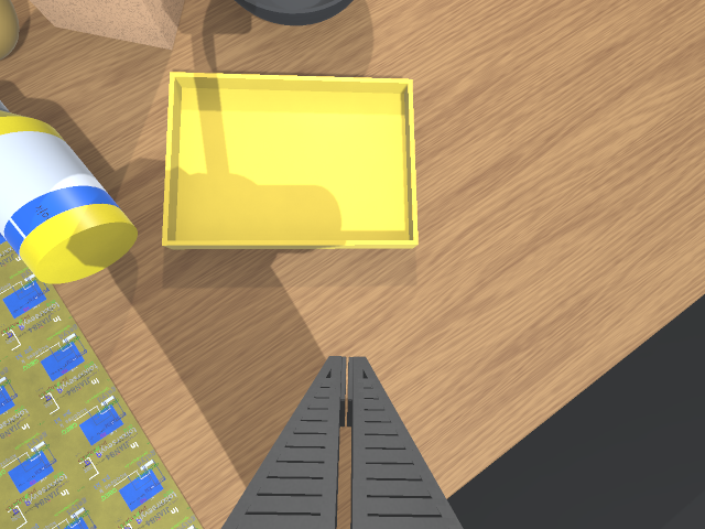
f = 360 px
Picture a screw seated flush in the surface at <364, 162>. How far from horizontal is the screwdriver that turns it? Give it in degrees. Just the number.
90
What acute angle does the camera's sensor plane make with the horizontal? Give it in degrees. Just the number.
8
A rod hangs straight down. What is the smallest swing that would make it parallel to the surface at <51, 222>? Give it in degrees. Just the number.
79
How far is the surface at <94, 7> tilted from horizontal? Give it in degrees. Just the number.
90
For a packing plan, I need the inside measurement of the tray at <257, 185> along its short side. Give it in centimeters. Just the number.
12.0
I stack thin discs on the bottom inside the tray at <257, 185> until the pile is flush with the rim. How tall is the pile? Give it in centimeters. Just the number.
1.4
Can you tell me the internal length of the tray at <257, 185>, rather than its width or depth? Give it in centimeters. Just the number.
17.1
